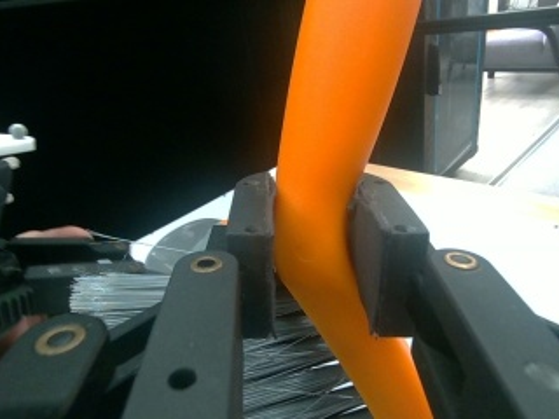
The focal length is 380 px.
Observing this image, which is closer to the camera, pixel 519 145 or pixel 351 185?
pixel 351 185

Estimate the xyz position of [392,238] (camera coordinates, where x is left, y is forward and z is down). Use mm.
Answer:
(-23, 76, 6)

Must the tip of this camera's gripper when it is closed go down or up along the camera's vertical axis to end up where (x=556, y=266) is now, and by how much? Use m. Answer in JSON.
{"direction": "down", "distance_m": 0.042}

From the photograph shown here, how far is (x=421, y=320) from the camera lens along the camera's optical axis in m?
0.076

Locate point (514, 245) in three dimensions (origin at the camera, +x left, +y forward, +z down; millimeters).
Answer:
(-228, 364, 35)

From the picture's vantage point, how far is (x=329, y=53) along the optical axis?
3.20 inches

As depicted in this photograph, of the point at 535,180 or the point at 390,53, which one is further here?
the point at 535,180

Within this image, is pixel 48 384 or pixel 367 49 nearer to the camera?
pixel 48 384

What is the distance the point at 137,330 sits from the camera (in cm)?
7.0

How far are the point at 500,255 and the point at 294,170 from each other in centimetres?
33.8

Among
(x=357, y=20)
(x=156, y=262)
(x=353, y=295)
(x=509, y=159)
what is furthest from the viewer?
(x=509, y=159)

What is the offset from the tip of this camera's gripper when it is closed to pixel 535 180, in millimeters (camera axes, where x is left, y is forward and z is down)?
(-1238, 1715, -149)

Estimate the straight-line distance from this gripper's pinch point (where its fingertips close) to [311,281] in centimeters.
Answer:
1.7

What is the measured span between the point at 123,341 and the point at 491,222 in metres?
0.424

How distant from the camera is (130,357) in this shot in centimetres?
6.7

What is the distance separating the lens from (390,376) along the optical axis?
0.342ft

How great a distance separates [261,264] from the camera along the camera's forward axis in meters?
0.078

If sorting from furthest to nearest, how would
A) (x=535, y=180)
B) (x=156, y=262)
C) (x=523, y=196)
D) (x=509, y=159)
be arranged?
(x=509, y=159) > (x=535, y=180) > (x=523, y=196) > (x=156, y=262)

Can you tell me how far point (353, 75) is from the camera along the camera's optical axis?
8.2 centimetres

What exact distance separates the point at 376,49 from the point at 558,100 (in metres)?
3.529

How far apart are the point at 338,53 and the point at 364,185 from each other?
1.32 inches

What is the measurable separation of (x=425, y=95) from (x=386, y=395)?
151.8 centimetres

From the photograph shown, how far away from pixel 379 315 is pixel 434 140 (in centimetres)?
168.8

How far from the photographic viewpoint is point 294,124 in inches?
3.53

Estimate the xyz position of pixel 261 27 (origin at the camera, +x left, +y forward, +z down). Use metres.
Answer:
(0.050, 1.043, -0.503)

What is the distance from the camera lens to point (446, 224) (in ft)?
1.357

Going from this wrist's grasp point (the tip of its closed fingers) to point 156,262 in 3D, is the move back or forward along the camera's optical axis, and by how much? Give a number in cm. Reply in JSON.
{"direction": "forward", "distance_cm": 27.9}
